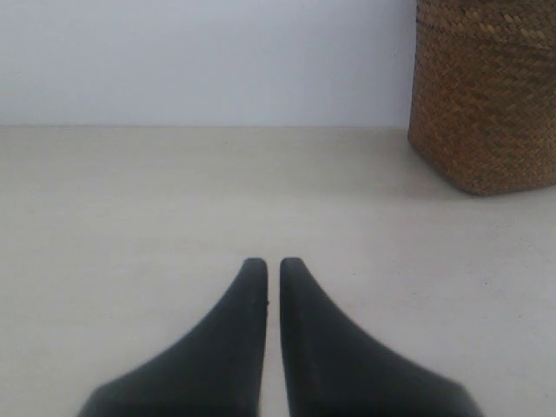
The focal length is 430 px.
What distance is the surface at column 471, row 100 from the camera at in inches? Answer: 17.5
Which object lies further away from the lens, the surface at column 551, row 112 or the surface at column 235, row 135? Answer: surface at column 235, row 135
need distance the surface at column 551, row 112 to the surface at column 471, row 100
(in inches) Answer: 2.9
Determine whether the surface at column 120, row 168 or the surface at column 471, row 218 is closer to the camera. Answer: surface at column 471, row 218
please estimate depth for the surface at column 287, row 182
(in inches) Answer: 20.2
